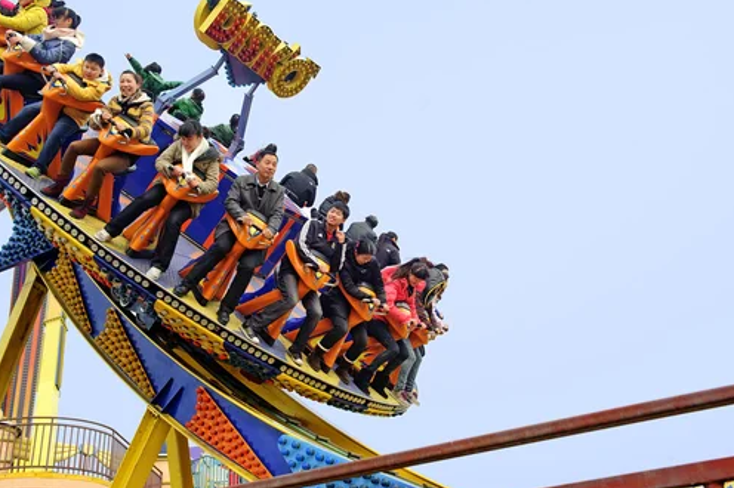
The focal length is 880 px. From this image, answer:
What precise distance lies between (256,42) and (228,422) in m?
4.70

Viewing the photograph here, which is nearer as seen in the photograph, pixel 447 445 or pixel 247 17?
pixel 447 445

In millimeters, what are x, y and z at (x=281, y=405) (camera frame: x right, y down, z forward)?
(-659, 1254, 6815)

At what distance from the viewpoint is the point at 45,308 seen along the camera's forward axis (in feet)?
45.9

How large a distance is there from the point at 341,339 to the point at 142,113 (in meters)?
2.28

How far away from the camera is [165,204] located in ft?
19.5

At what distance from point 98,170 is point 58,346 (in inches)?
330

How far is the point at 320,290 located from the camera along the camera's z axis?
22.8ft

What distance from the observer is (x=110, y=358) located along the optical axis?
21.7ft

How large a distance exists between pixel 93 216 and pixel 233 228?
1.10m

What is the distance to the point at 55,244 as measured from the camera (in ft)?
20.3

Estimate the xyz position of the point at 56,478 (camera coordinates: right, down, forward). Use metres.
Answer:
(-3.84, 2.91, 10.86)

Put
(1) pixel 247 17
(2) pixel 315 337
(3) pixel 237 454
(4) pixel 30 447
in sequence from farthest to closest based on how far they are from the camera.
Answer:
(4) pixel 30 447, (1) pixel 247 17, (2) pixel 315 337, (3) pixel 237 454

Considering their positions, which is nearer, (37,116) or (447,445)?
(447,445)

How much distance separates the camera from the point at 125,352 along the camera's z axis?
6427 mm

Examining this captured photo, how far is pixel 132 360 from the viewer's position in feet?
20.9

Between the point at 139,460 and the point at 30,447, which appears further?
the point at 30,447

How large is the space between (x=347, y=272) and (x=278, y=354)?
2.72 ft

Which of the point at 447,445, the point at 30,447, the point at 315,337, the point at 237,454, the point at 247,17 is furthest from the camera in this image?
the point at 30,447

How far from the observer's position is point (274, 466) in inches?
215

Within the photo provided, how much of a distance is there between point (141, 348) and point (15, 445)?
6217 mm

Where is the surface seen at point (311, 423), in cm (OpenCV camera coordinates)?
(-44, 141, 691)

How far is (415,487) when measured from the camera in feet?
15.3
